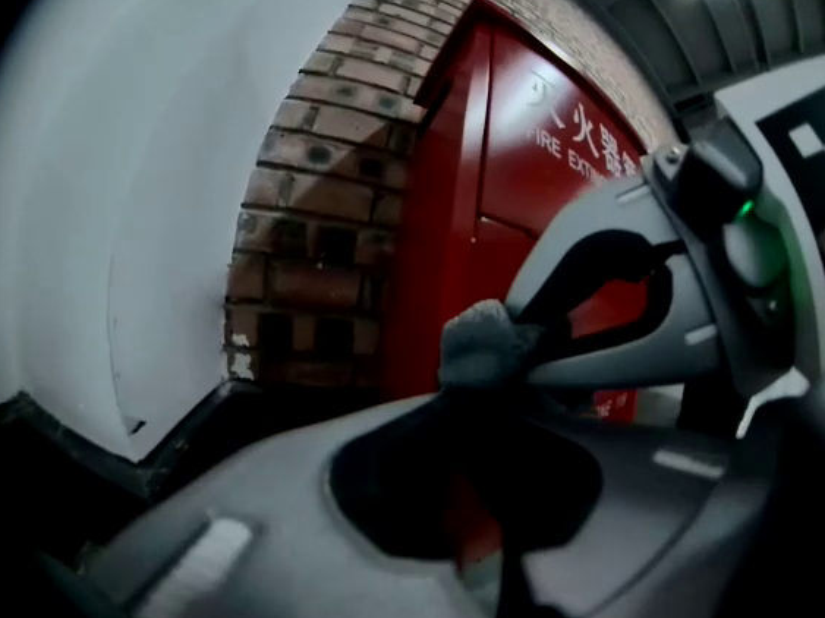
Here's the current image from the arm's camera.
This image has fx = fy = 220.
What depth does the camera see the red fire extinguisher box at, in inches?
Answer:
around 6 in
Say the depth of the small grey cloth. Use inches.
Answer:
around 4 in
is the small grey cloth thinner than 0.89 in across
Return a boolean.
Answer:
false
